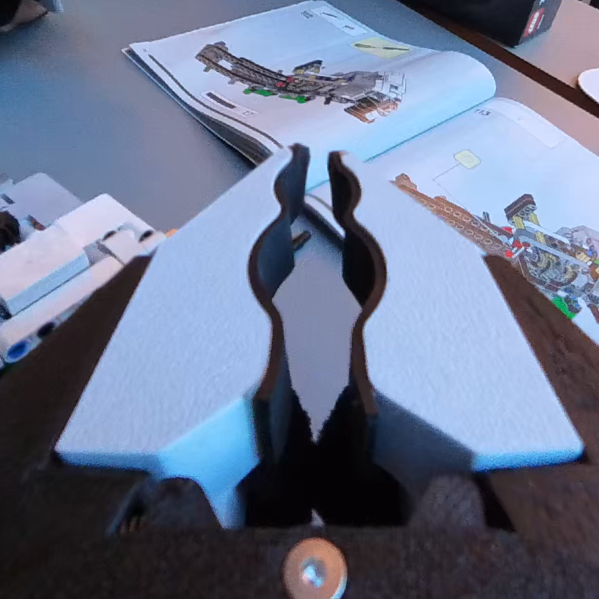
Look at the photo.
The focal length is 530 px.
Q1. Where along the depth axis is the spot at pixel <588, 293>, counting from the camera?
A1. 24.8 centimeters

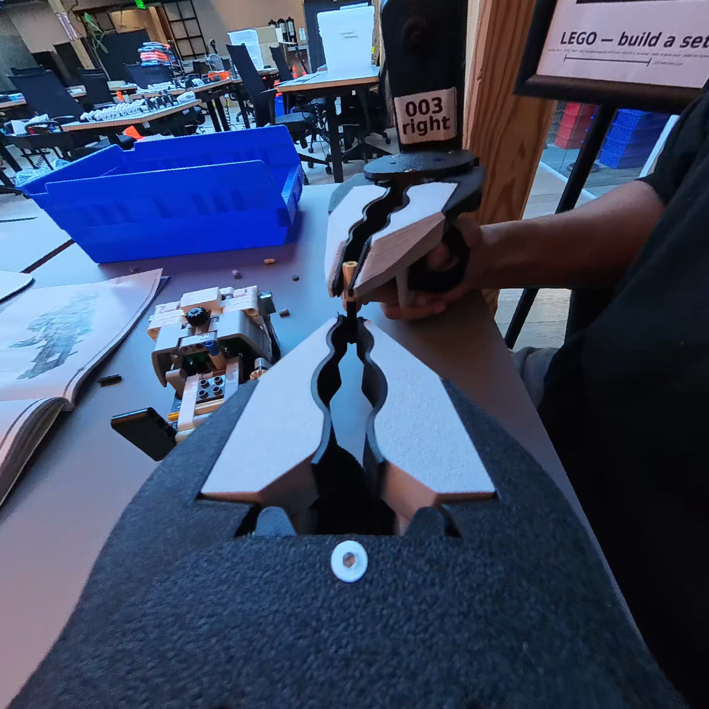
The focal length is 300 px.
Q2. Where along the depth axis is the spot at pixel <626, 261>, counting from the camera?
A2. 28.2 centimeters

